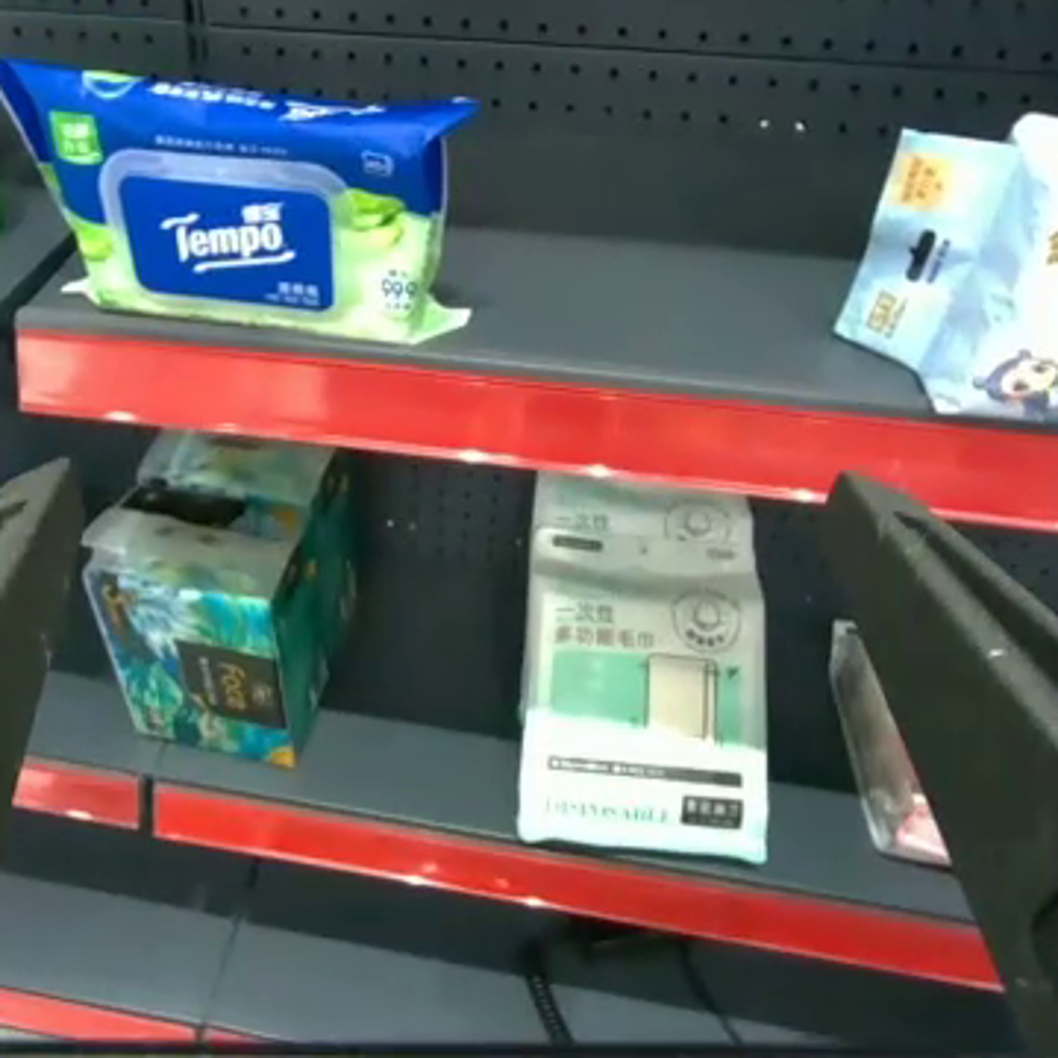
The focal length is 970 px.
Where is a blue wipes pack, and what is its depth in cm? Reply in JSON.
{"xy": [254, 204], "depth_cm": 40.2}
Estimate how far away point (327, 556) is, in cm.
71.1
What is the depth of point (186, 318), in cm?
45.2
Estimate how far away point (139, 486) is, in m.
0.66
